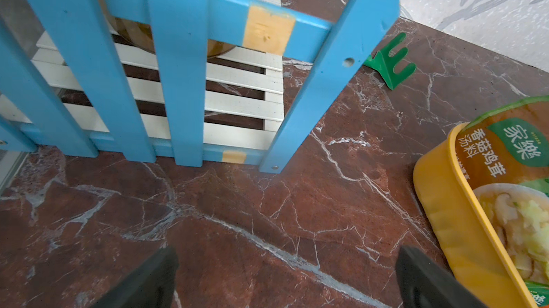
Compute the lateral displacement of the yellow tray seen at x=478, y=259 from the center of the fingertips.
Right 0.164 m.
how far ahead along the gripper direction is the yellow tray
0.066 m.
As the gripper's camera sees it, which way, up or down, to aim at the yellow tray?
Down.
